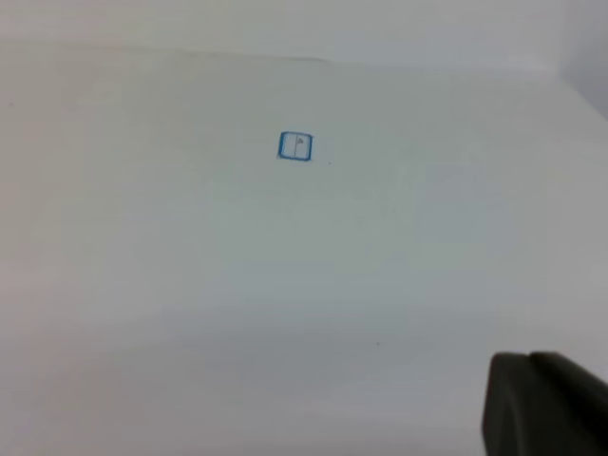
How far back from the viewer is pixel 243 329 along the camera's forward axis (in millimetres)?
315

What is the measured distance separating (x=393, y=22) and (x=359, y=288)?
326 millimetres

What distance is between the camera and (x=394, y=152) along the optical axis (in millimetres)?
477

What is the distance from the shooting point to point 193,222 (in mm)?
374

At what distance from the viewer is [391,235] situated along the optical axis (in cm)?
39.5

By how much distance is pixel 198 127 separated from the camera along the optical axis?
1.514 ft

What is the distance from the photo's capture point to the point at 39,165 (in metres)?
0.395

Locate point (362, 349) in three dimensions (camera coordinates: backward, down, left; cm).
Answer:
(-31.7, 5.7, -3.8)

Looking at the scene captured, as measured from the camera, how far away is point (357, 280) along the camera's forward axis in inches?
14.04

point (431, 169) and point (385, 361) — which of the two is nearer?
point (385, 361)

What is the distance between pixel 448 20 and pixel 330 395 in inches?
16.68

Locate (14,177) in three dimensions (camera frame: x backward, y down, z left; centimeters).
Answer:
(-38.3, -4.5, 18.3)

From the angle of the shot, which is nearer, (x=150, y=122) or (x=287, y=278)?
(x=287, y=278)

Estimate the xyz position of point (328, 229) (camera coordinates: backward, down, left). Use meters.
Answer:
(-0.390, -0.010, -0.023)

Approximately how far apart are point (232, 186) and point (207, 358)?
0.151 metres

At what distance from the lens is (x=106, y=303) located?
31.5 centimetres

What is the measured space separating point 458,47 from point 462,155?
0.162 meters

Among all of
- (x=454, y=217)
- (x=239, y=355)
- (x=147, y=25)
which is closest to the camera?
(x=239, y=355)

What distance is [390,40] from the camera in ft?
1.888

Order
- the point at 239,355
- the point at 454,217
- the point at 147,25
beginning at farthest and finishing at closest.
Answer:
the point at 147,25 → the point at 454,217 → the point at 239,355

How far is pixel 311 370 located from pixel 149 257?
4.71 inches

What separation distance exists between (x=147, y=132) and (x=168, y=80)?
0.089m

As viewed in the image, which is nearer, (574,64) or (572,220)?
(572,220)
